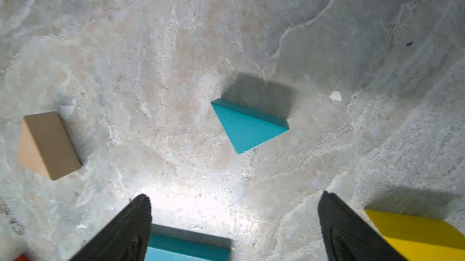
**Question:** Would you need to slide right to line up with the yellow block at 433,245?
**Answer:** yes

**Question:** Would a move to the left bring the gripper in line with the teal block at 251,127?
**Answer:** no

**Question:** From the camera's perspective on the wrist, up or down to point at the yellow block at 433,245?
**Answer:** down

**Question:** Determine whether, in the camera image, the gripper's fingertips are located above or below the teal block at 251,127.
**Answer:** below

